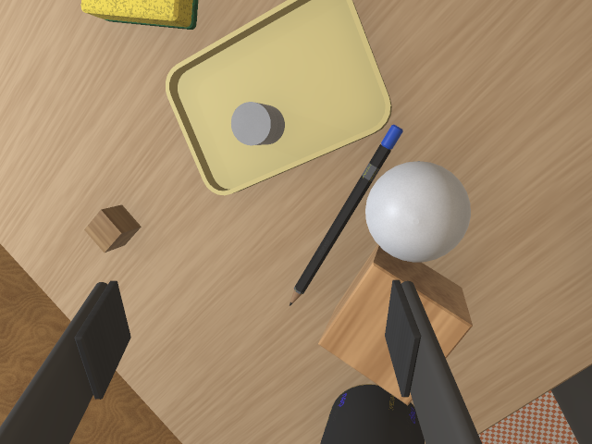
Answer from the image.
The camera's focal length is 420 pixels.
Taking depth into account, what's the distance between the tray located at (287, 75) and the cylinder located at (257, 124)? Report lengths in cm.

4.3 cm

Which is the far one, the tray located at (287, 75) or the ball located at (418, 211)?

the tray

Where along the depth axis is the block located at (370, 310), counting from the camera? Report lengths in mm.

223 mm

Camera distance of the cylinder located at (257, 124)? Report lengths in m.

0.249 m

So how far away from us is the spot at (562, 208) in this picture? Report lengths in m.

0.241 m

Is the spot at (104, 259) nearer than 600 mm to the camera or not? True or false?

true

